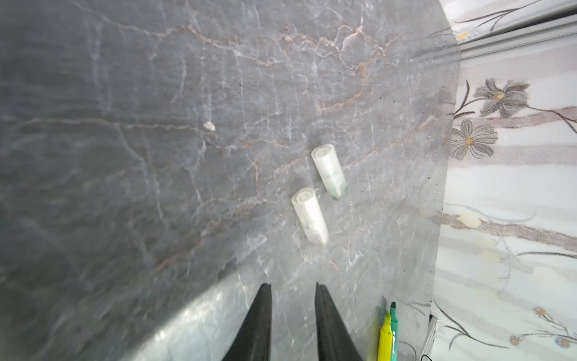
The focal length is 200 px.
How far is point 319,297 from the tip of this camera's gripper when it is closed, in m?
0.016

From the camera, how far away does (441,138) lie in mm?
414

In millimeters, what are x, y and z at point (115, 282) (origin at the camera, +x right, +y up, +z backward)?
(-63, -34, -70)

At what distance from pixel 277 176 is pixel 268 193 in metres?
0.011

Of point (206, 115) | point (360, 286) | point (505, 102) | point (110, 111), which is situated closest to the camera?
point (110, 111)

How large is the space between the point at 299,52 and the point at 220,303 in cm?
13.5

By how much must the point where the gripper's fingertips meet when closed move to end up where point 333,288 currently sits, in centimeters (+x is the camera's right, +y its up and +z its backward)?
(3.5, -3.9, -8.3)

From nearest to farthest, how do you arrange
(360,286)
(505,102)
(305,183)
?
(305,183), (360,286), (505,102)

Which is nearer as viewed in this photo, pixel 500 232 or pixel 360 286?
pixel 360 286

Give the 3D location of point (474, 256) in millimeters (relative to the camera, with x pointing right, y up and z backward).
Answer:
(495, -202, -557)

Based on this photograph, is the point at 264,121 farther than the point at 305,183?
No

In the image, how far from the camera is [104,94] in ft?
0.208

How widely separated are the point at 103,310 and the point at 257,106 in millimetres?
96

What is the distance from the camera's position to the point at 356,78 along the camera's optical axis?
6.50 inches

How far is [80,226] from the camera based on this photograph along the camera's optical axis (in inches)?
2.47

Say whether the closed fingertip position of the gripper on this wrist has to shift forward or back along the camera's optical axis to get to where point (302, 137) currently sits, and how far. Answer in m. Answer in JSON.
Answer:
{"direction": "forward", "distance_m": 0.034}

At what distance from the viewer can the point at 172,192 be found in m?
0.080

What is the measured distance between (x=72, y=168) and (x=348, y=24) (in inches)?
6.78

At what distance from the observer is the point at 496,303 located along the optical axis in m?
0.534

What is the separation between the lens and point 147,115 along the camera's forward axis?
0.072 m

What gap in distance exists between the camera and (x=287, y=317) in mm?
137

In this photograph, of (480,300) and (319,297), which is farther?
(480,300)

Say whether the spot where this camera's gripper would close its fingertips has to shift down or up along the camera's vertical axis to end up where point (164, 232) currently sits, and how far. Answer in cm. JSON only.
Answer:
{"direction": "up", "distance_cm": 3.1}

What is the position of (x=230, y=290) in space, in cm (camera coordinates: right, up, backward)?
(-3.3, -5.4, -10.3)

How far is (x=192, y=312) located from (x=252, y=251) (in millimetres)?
36

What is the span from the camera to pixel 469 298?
0.575m
